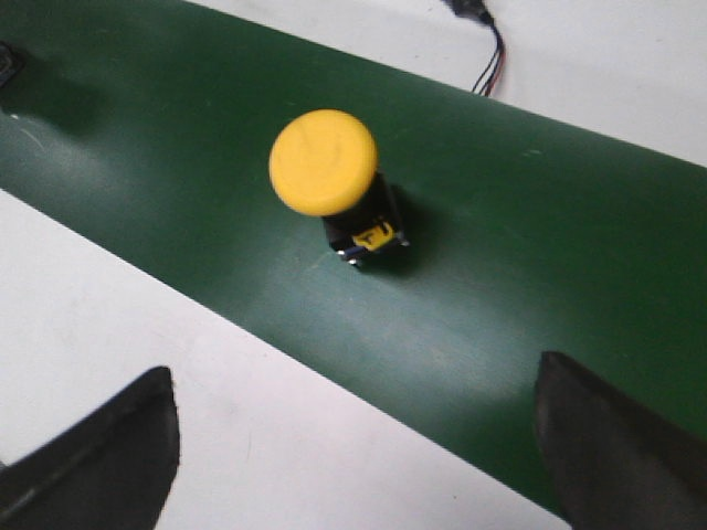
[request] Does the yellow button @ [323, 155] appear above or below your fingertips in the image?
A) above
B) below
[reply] A)
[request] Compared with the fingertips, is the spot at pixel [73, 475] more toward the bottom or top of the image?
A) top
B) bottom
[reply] B)
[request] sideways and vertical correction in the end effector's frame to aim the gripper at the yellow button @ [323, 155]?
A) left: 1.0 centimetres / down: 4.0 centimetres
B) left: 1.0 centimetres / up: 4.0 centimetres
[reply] B)
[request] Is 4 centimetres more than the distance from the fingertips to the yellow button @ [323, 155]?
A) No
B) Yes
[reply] A)
